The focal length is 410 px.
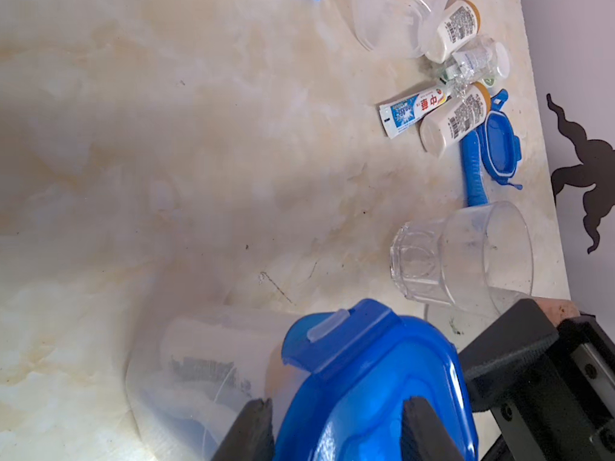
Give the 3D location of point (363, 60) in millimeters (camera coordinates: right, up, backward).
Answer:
(50, 141, -343)

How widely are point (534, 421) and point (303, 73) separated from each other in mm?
248

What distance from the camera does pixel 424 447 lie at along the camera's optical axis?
0.079 meters

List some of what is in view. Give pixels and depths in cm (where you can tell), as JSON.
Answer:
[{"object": "toothpaste tube", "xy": [414, 109], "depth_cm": 36.9}, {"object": "glass cup", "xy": [464, 255]}]

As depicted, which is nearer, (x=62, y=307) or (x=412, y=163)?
(x=62, y=307)

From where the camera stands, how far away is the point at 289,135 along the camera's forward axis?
286 millimetres

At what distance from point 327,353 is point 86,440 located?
152mm

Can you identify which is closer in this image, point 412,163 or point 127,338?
point 127,338

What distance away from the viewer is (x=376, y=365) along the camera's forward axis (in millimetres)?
113

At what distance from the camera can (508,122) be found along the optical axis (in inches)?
19.77

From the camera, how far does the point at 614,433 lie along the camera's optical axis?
15.8 centimetres

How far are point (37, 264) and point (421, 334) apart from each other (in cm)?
16.9

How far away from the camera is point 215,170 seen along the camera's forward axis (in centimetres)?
24.8

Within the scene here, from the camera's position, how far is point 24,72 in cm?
18.8

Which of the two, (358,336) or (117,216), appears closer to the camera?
(358,336)

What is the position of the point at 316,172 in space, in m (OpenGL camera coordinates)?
(0.008, 0.042, -0.300)

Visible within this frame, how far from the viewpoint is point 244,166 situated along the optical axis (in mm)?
262

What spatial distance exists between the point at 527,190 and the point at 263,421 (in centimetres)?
56.0
